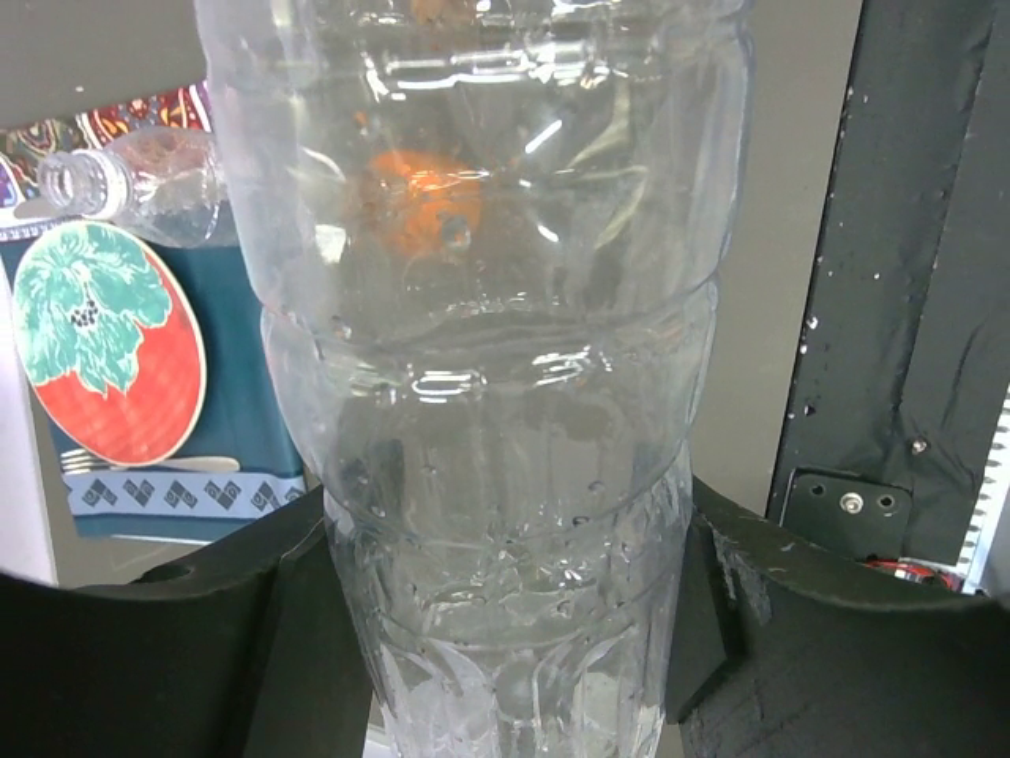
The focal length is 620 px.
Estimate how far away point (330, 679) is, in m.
0.091
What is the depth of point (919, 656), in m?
0.047
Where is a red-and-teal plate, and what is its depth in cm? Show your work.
Pixel: (106, 330)
Opposite edges: (52, 229), (166, 457)
Apparent size = √((166 - 52)² + (457 - 229)²) = 255 px
Actual size ≈ 21.8 cm
Distance = focal length × actual size / apparent size = 620 × 21.8 / 255 = 53.0 cm
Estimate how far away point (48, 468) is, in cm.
64.9
